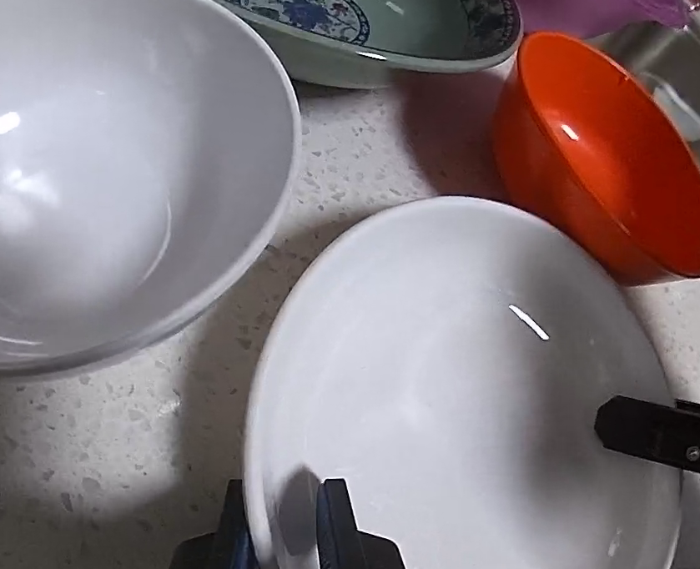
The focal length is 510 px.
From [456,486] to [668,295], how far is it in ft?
0.69

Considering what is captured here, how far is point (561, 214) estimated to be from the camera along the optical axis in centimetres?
19.2

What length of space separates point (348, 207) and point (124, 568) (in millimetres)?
153

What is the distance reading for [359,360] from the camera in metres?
0.16

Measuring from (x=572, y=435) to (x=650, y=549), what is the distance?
2.15 inches

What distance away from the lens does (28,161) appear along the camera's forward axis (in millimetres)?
151

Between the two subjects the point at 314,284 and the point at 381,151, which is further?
the point at 381,151

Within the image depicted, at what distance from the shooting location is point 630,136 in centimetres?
26.7

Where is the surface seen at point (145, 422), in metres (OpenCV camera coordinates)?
(-0.063, 0.042, 0.146)

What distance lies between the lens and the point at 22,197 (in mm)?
148

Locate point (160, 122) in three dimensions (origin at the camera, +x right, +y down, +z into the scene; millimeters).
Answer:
(-64, -59, 166)

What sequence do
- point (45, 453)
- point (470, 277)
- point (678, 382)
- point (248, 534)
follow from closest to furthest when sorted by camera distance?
point (248, 534) → point (45, 453) → point (470, 277) → point (678, 382)

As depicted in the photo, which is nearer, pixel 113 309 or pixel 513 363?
pixel 113 309

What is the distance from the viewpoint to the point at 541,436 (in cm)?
18.1

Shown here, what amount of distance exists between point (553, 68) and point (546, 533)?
231 millimetres

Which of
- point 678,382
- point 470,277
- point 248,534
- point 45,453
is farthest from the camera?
point 678,382

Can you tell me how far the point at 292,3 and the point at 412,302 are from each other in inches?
6.68

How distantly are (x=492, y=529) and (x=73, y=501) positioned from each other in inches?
5.69

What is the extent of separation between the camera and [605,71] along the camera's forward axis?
0.827 feet

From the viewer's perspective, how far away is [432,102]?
247 millimetres

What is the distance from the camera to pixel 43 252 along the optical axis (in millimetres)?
146

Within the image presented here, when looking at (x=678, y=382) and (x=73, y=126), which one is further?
(x=678, y=382)

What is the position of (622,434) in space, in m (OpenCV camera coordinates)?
(0.101, 0.049, 0.162)
